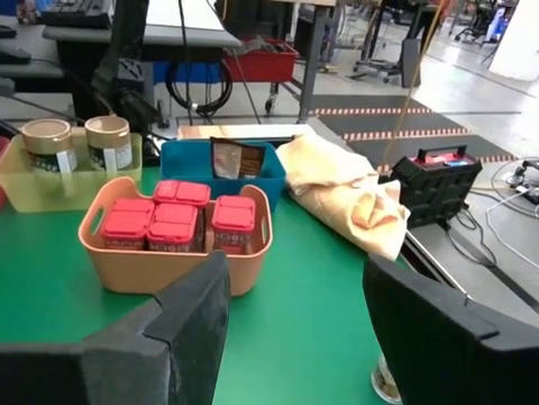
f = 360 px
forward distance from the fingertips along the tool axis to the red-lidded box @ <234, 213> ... 11.7 inches.
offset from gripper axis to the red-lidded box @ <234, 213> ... Left 1.9 inches, then down 4.0 inches.
